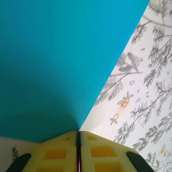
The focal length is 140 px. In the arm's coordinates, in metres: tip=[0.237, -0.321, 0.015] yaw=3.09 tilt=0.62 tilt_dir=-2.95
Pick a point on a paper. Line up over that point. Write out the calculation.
Paper: pixel (31, 53)
Where the gripper would land: (77, 136)
Gap right in the image ≈ -0.025 m
Gap up in the image ≈ 0.056 m
Image right, in the arm's axes = (cos(yaw), sin(yaw)) = (cos(3.09), sin(3.09)) = (-0.999, 0.052)
Image up, in the arm's axes = (-sin(yaw), cos(yaw)) = (-0.052, -0.999)
Move = gap right × image right + gap up × image up = -0.025 × (-0.999, 0.052) + 0.056 × (-0.052, -0.999) = (0.022, -0.057) m
New position = tip + move = (0.237, -0.321) + (0.022, -0.057) = (0.259, -0.378) m
Distance to move = √(0.022² + (-0.057)²) = 0.061 m
Lined up to begin with (within 0.02 m)? 0.061 ≥ 0.02, so no
